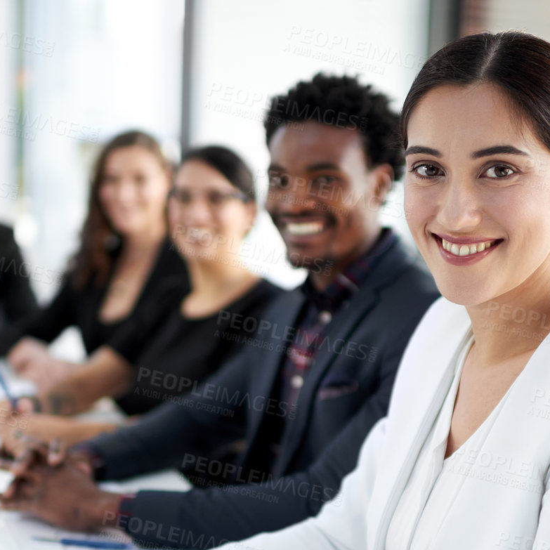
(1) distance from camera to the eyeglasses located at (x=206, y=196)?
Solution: About 97.2 inches from the camera.
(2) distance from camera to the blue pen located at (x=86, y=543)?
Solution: About 63.9 inches from the camera.
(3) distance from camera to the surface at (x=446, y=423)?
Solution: About 54.6 inches from the camera.
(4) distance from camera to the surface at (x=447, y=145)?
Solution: About 50.9 inches from the camera.
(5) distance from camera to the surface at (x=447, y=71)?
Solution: About 51.4 inches from the camera.
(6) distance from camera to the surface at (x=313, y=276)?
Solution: About 78.1 inches from the camera.
